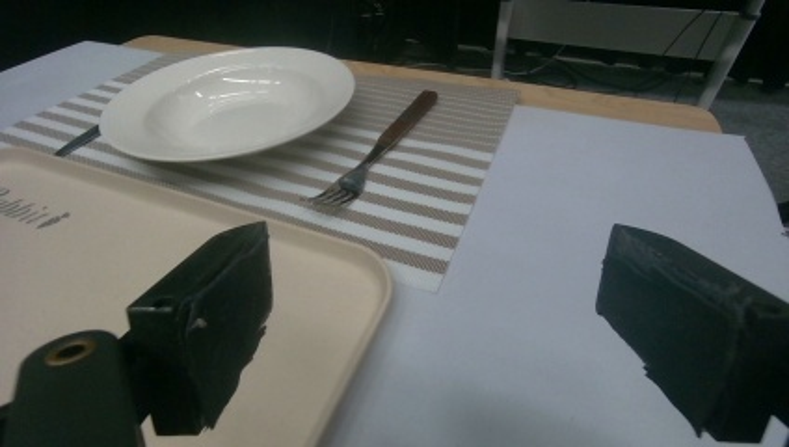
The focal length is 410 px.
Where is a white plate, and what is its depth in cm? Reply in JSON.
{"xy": [226, 105], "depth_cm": 39.6}
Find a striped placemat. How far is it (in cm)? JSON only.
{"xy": [406, 216], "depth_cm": 27.9}
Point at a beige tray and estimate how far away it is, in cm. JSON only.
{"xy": [80, 265], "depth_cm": 25.2}
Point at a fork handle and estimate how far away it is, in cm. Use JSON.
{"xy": [425, 99], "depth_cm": 38.6}
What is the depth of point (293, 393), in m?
0.189
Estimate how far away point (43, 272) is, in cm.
24.9
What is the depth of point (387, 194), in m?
0.298
